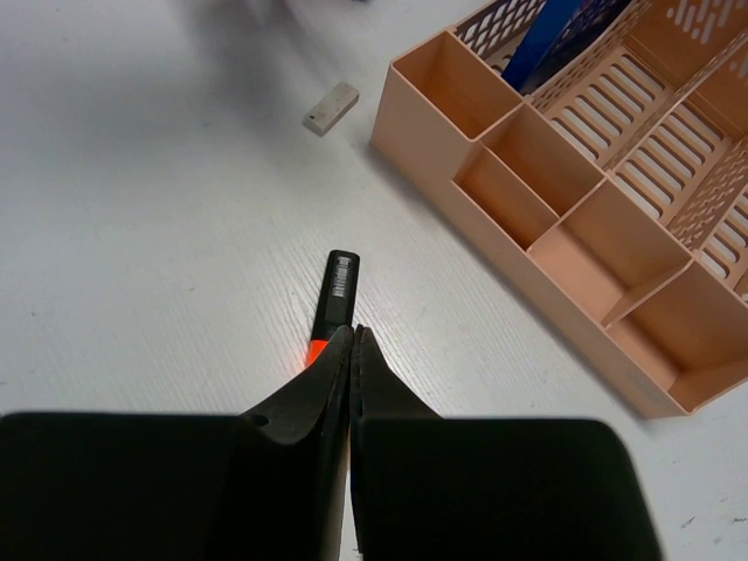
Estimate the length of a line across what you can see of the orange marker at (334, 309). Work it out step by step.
Real size ≈ 2.6 cm
Edges: (317, 306), (352, 314)
Size in pixels = sqrt((352 - 317)^2 + (314 - 306)^2) = 36 px
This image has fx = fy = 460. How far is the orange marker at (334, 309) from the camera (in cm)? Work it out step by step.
Distance from the camera = focal length * real size / size in pixels = 460 * 2.6 / 36 = 33.2 cm
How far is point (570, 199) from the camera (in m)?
0.349
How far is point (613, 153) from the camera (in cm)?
44.4
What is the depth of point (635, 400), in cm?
35.2
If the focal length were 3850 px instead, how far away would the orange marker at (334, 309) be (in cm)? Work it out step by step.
Distance from the camera = focal length * real size / size in pixels = 3850 * 2.6 / 36 = 278.1 cm
